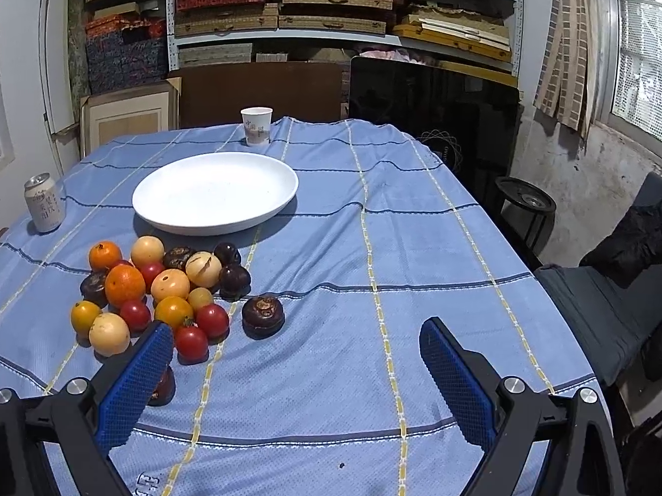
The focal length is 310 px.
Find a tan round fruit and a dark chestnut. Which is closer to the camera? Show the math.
Tan round fruit: pixel (110, 335), depth ≈ 22.1 cm
Dark chestnut: pixel (261, 312), depth ≈ 27.1 cm
Compare the depths: 22.1 < 27.1
Closer: tan round fruit
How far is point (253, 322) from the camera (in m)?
0.265
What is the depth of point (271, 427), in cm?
19.5
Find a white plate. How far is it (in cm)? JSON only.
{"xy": [217, 194], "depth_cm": 48.0}
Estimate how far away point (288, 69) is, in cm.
135.3
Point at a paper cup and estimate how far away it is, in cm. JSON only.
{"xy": [256, 117], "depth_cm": 64.3}
